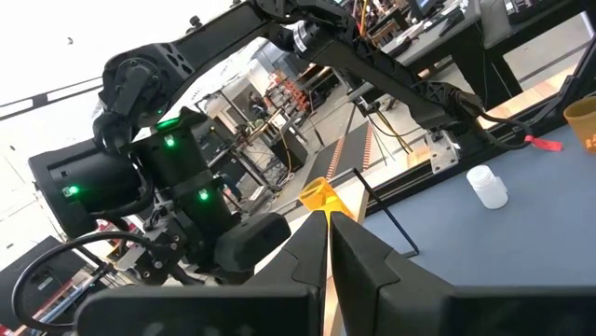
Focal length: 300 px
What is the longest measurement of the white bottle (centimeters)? Best guess, 6.8 centimetres.
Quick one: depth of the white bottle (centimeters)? Approximately 42.3 centimetres.
